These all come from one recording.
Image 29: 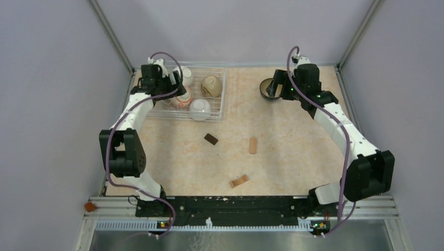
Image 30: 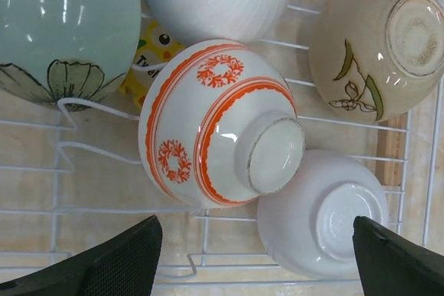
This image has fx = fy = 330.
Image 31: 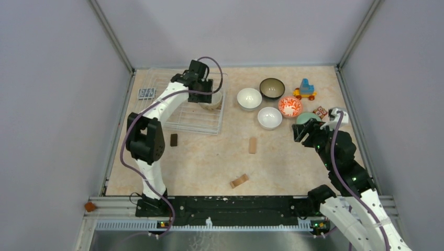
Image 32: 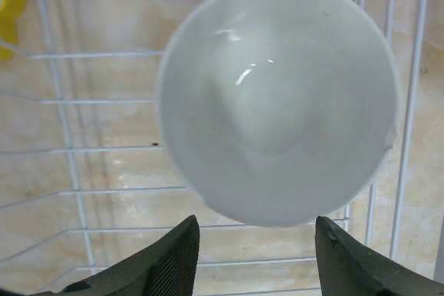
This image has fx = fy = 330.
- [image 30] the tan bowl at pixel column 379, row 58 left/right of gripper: right
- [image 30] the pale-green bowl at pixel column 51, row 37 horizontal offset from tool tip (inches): 4.0 left
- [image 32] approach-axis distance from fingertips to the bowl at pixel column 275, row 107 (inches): 4.3
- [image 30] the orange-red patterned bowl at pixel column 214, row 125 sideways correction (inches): 0.9 left
